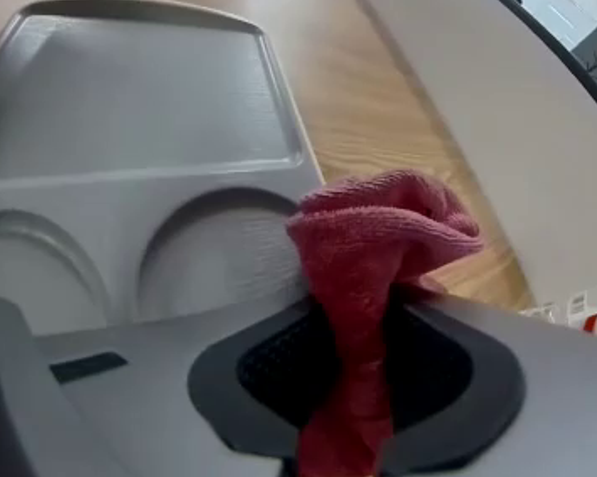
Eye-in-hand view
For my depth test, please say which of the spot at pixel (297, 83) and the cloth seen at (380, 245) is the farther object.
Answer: The spot at pixel (297, 83).
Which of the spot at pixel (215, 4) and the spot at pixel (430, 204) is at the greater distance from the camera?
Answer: The spot at pixel (215, 4).
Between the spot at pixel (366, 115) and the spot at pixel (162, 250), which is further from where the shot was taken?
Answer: The spot at pixel (366, 115).
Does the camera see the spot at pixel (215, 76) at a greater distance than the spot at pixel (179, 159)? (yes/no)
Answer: Yes.
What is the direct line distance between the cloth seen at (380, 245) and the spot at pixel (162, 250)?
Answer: ~84 mm.
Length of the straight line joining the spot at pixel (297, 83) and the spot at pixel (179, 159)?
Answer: ~238 mm.
